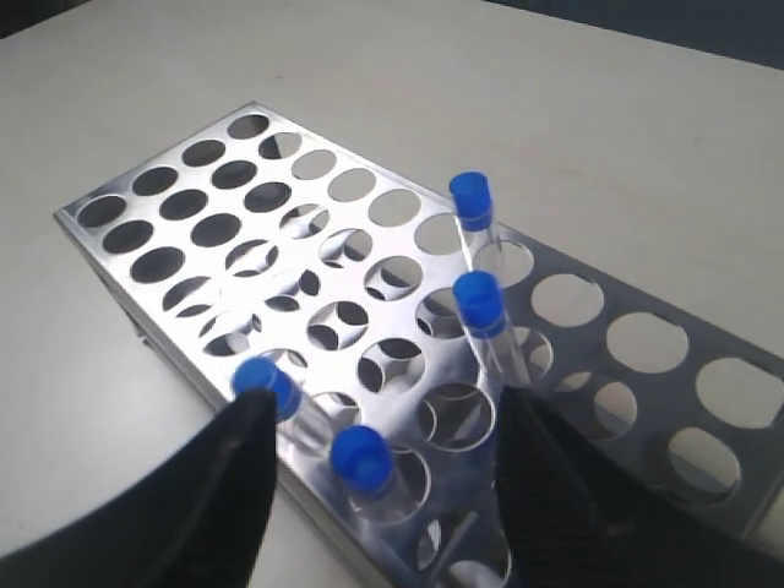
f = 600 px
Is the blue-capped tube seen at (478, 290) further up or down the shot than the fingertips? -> Up.
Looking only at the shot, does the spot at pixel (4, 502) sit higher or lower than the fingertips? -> Lower.
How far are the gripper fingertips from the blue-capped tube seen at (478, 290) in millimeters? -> Approx. 44 mm.
